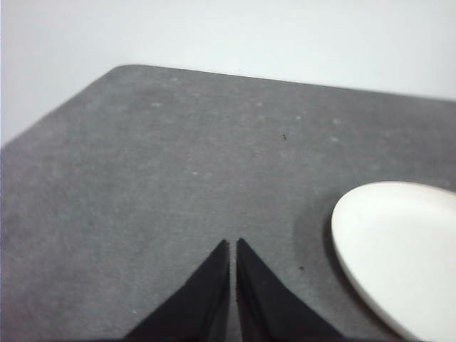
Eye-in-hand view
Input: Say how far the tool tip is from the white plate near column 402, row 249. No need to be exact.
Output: 24 cm
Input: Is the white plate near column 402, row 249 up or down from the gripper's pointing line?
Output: down
